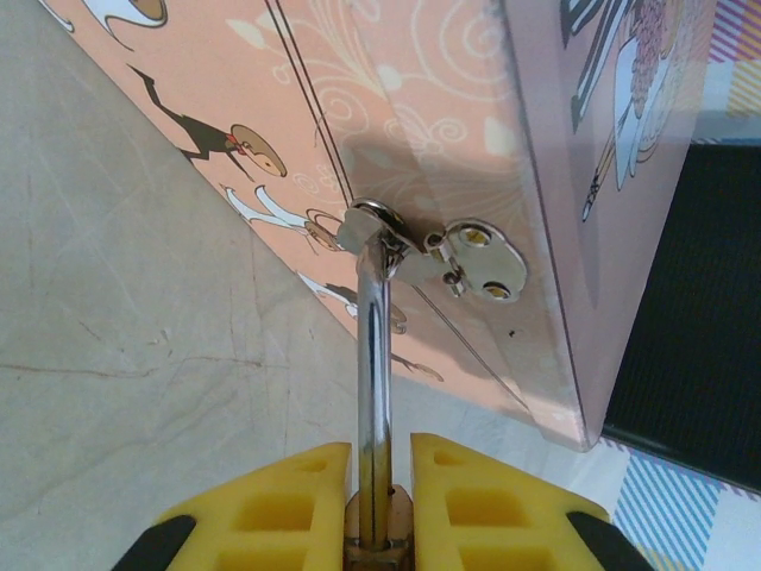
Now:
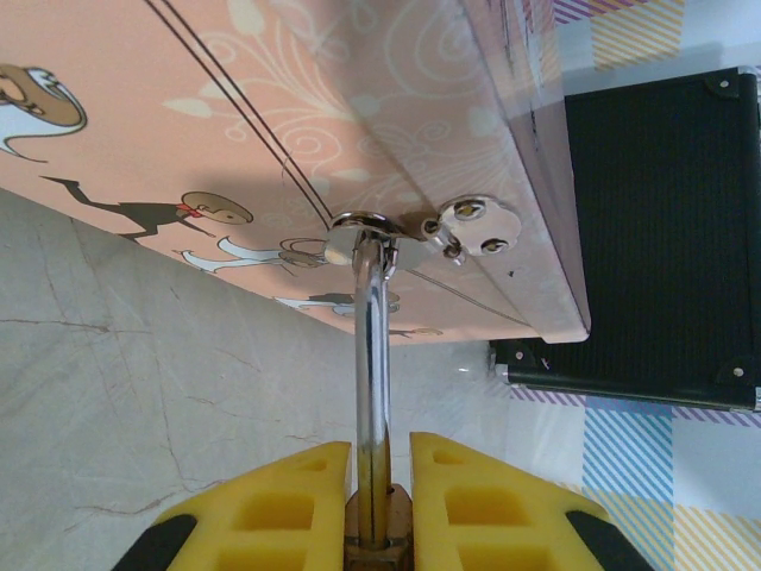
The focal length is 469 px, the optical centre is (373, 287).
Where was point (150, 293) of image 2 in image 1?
[297, 332]
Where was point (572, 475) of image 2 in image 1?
hidden
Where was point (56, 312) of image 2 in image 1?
[233, 348]
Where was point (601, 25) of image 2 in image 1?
[745, 71]
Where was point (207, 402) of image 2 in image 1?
[318, 423]
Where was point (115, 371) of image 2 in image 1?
[262, 396]
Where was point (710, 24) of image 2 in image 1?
out of view
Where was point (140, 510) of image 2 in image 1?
hidden
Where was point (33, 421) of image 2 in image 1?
[205, 432]
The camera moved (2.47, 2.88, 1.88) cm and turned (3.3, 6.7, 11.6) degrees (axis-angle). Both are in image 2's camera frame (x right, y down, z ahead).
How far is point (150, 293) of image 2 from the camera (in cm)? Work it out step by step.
In image 1: (297, 332)
Lens distortion: small
Without the rotation = (297, 332) rotated by (-3.3, -6.7, -11.6) degrees = (253, 381)
Parallax in x = 253 - 150 = 103 px
Pixels from centre = 253 - 373 = -120 px
Depth = (focal length * move right - pixels from centre * move ahead) / parallax = (469 * 2.47 - (-120) * 1.88) / 103 = (1158.43 - (-225.6)) / 103 = 1384.03 / 103 = 13.4 cm
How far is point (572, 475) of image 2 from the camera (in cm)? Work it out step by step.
In image 1: hidden, so can't triangulate
Estimated depth ≈ 53.2 cm
